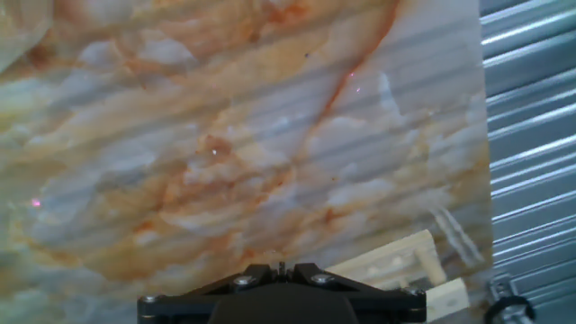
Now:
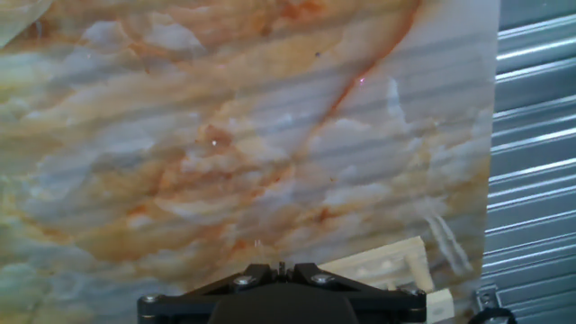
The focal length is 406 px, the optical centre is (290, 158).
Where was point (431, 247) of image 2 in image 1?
[440, 239]
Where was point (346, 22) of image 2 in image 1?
[332, 21]
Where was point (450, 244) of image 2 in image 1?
[458, 235]
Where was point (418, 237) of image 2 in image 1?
[426, 230]
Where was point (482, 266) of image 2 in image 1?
[493, 255]
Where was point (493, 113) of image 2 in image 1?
[486, 98]
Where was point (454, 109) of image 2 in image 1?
[446, 98]
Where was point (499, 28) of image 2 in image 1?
[480, 13]
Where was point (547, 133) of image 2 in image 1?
[543, 113]
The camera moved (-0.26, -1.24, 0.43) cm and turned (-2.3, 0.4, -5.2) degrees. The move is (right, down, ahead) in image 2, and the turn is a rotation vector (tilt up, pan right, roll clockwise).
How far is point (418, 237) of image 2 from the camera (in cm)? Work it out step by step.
Match in image 1: (426, 230)
Lens distortion: small
Without the rotation = (426, 230) rotated by (2.3, -0.4, 5.2) degrees = (416, 225)
Parallax in y = 225 - 237 = -12 px
Pixels from centre = 225 - 158 = 67 px
Depth = (focal length · move down - pixels from centre · move ahead) / parallax = (406 · (-1.24) - 67 · 0.43) / (-12) = (-503.44 - 28.81) / (-12) = -532.25 / (-12) = 44.4 cm
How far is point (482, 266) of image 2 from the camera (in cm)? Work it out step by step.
Match in image 1: (493, 255)
Lens distortion: small
Without the rotation = (493, 255) rotated by (2.3, -0.4, 5.2) degrees = (479, 255)
Parallax in y = 255 - 266 = -11 px
Pixels from centre = 255 - 158 = 97 px
Depth = (focal length · move down - pixels from centre · move ahead) / parallax = (406 · (-1.24) - 97 · 0.43) / (-11) = (-503.44 - 41.71) / (-11) = -545.15 / (-11) = 49.6 cm
